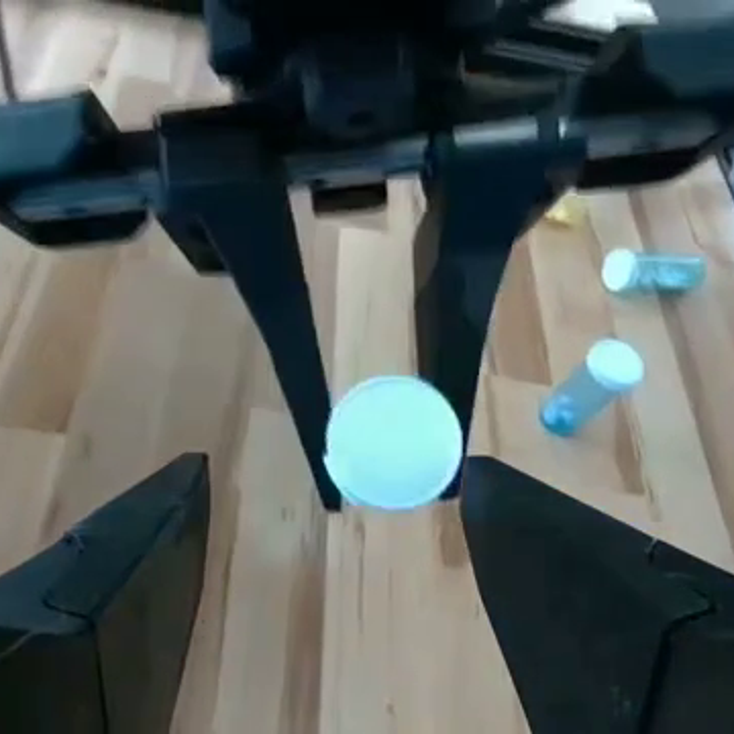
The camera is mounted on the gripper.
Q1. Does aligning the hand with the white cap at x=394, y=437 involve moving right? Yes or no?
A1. Yes

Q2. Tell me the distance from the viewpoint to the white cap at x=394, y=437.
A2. Around 13.1 cm

